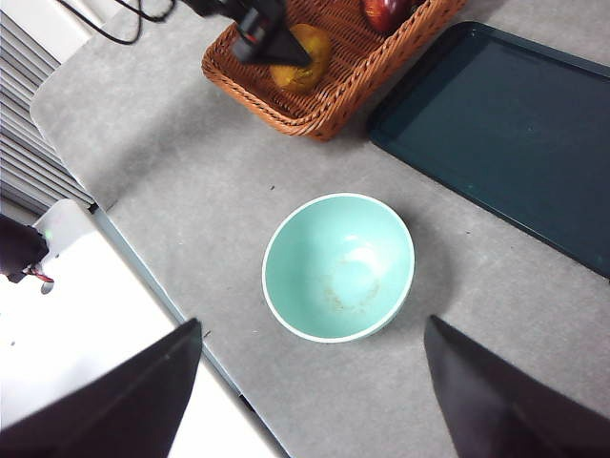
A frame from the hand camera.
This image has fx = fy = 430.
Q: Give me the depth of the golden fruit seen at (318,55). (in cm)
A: It's about 42.9 centimetres away.
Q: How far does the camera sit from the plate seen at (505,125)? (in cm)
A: Approximately 37.9 centimetres.
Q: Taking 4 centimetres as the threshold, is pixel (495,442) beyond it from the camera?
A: yes
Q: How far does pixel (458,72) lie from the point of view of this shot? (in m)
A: Estimated at 0.420 metres.
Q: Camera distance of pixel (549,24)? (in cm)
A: The camera is 40.9 centimetres from pixel (549,24).
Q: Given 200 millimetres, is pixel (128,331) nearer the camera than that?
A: no
